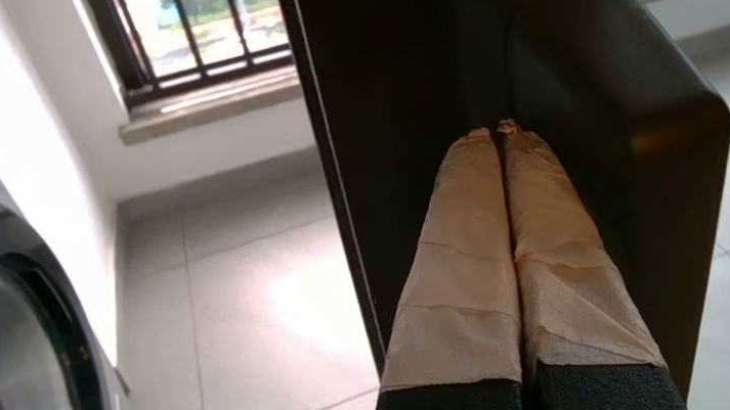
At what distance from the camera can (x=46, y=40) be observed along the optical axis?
1649mm

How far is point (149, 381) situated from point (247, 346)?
216mm

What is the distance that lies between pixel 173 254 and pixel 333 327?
0.55 metres

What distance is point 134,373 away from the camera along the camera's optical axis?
153.1 cm

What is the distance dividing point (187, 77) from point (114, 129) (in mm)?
248

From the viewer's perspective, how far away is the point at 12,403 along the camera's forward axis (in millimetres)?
886

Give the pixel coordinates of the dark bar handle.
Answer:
(640, 150)

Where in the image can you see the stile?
(399, 18)

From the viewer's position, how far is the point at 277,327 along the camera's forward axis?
1.56m

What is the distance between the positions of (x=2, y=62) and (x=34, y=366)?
708 mm

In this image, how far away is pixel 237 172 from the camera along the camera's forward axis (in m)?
1.99

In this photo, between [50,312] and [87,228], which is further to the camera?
[87,228]

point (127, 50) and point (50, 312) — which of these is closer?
point (50, 312)

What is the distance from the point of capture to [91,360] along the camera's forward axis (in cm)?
110.8

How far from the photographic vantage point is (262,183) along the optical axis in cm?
201.4

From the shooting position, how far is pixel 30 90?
1528 millimetres

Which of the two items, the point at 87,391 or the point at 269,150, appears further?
the point at 269,150

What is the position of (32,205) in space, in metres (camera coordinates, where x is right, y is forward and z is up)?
(-0.602, 1.278, 0.000)

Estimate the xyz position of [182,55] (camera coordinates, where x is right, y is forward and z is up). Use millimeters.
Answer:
(-495, 1881, 413)
